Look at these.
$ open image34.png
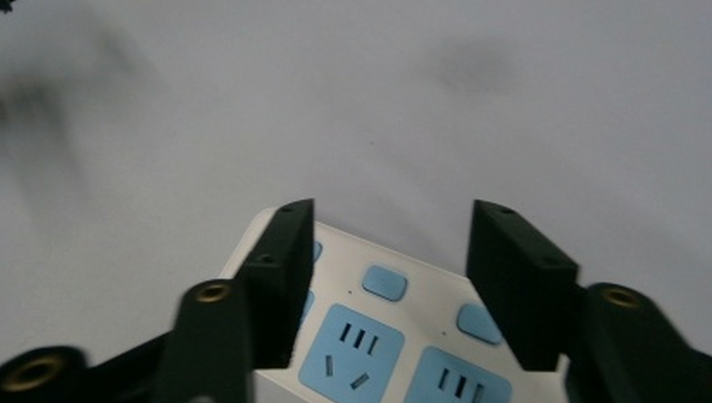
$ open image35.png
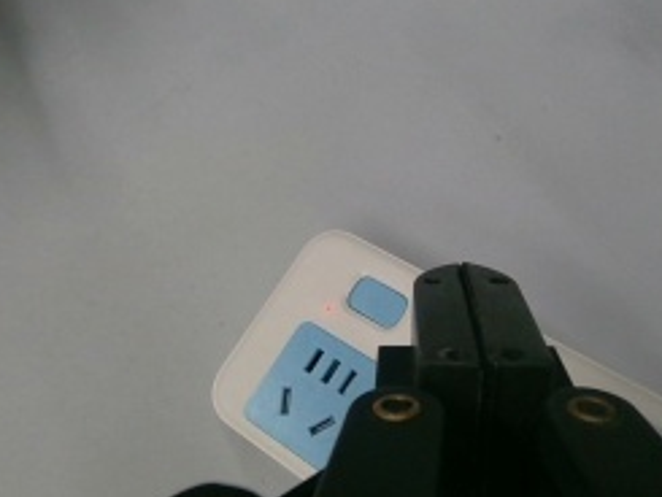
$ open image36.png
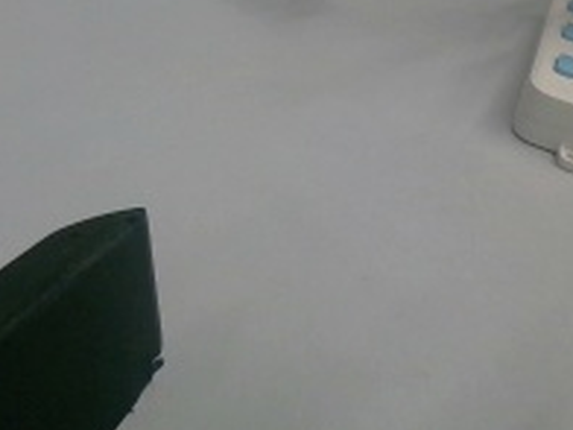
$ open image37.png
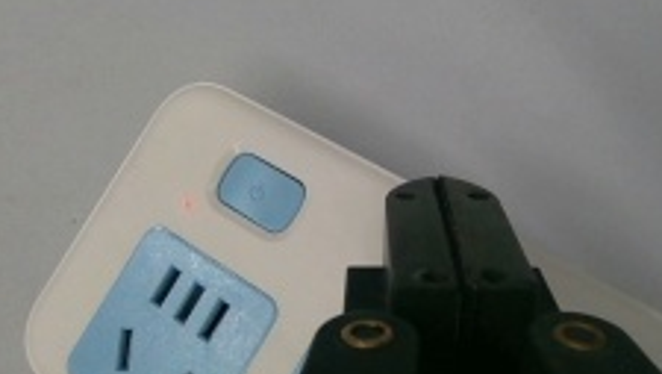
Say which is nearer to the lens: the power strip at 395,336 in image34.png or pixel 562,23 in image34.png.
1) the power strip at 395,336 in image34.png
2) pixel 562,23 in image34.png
1

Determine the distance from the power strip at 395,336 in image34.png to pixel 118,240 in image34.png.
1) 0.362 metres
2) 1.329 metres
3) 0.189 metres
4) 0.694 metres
3

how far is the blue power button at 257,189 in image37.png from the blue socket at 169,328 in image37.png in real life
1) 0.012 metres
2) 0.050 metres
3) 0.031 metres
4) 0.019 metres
3

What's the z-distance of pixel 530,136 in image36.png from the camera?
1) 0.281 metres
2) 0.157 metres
1

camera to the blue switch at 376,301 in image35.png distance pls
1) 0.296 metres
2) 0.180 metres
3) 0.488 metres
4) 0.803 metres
2

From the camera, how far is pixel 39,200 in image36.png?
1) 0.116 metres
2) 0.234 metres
2

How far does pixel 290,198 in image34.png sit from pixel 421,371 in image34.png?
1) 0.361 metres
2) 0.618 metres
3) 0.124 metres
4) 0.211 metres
3

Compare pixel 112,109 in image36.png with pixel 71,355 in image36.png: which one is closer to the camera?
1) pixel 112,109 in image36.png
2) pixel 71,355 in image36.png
2

